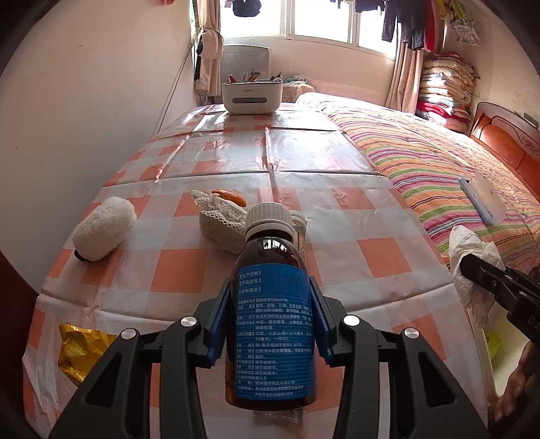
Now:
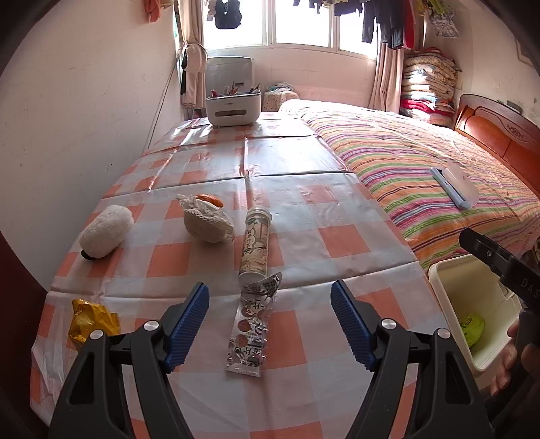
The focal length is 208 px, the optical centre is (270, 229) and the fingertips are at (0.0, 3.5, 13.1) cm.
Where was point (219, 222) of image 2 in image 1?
[247, 229]
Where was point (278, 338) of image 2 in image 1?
[318, 376]
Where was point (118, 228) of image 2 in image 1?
[118, 226]
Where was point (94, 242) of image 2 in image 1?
[88, 243]
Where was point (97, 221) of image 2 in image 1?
[92, 217]
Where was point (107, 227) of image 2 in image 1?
[104, 225]
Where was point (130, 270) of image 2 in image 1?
[131, 280]
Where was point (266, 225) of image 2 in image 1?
[302, 235]
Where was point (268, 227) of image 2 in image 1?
[305, 237]
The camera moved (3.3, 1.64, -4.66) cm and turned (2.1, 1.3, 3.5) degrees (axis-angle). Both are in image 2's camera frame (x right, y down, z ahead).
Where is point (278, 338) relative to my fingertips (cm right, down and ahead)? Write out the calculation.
Match in image 1: (318, 376)
Lens distortion: too large to triangulate
Estimated depth ≈ 16.9 cm
Right of the camera ≈ 0.7 cm
Down from the camera ≈ 9.8 cm
From the fingertips = (right, down, depth) − fingertips = (0.7, 9.8, 16.9) − (0.0, 3.5, 13.1) = (0.7, 6.3, 3.8) cm
If I closed now, would that point be between the fingertips? no
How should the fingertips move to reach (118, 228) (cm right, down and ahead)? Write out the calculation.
Match in image 1: (118, 226)
Lens distortion: too large to triangulate
Estimated depth ≈ 23.7 cm
Right of the camera ≈ -21.4 cm
Down from the camera ≈ -0.2 cm
From the fingertips = (right, down, depth) − fingertips = (-21.4, -0.2, 23.7) − (0.0, 3.5, 13.1) = (-21.4, -3.7, 10.6) cm
If I closed now, would that point be between the fingertips? no
